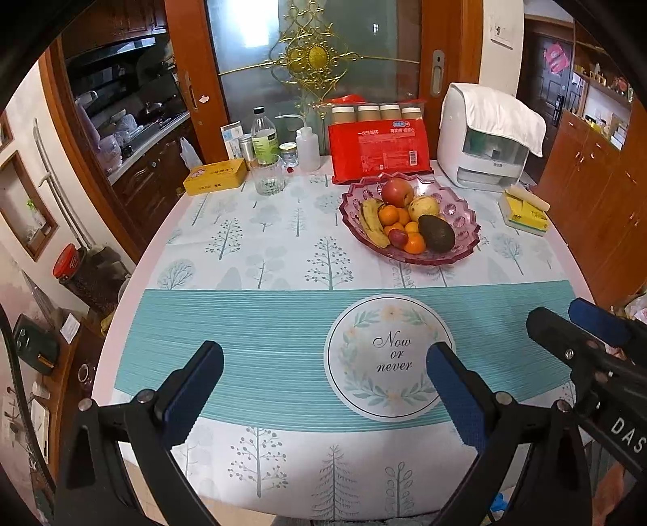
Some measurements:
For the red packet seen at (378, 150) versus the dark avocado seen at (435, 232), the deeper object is the red packet.
